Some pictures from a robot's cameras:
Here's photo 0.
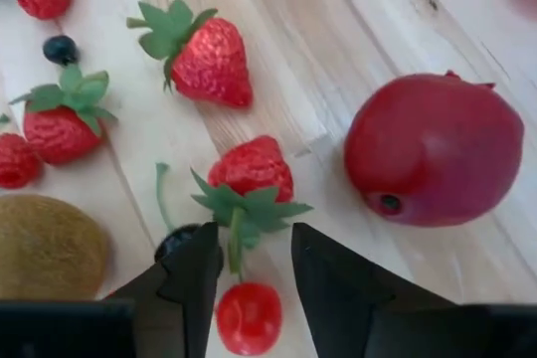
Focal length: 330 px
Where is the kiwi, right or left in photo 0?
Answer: left
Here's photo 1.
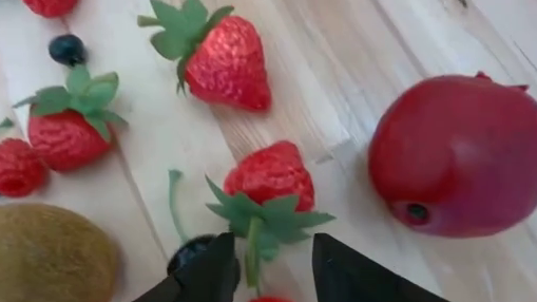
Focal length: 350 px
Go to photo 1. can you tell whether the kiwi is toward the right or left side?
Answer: left
